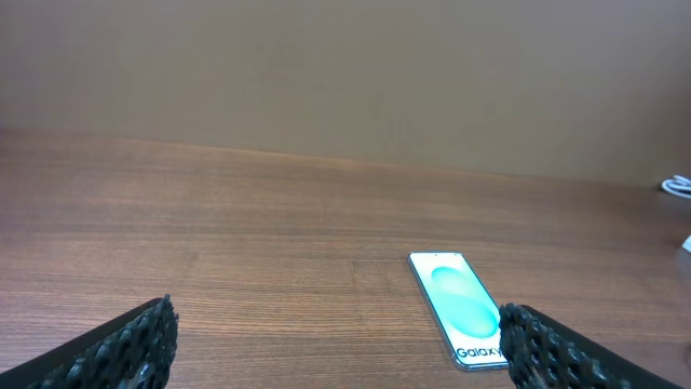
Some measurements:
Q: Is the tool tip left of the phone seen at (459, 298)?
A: yes
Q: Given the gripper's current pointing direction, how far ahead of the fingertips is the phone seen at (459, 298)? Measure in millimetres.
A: Around 201 millimetres forward.
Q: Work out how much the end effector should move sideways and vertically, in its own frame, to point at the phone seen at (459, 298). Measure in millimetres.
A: It's 115 millimetres right and 177 millimetres down.
